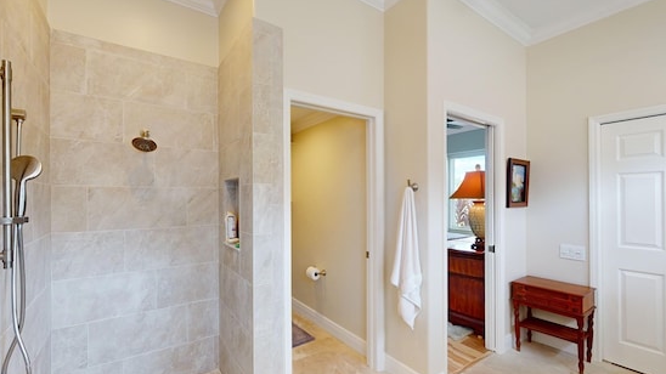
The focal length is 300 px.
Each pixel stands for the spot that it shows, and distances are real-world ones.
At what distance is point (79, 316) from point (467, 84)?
3.24m

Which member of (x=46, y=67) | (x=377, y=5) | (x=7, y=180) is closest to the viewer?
(x=7, y=180)

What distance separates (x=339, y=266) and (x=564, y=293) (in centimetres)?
188

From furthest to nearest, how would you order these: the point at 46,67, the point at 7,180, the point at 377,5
the point at 377,5 → the point at 46,67 → the point at 7,180

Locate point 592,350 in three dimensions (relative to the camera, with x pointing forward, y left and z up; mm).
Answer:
(2607, -2191, -1394)

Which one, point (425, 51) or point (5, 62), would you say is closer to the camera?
point (5, 62)

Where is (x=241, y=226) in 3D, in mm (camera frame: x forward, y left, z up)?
(1925, 610, -264)

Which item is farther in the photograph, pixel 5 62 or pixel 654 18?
pixel 654 18

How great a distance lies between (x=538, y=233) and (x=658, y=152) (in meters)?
1.03

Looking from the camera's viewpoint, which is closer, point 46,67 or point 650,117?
point 46,67

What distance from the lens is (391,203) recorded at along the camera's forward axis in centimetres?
238

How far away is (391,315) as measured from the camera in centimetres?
236

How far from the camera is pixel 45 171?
5.57ft

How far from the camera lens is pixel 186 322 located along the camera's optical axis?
2194 millimetres

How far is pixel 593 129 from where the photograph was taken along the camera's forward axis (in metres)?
2.68

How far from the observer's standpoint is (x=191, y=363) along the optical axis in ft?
7.21

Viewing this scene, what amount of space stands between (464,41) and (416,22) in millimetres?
481

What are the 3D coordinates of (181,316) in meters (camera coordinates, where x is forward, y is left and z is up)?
(2.18, 1.16, -0.99)

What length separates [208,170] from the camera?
7.61ft

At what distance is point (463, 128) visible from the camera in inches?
183

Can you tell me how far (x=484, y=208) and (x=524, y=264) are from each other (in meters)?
0.67

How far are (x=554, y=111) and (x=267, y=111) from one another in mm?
2687

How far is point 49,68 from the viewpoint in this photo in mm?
1778
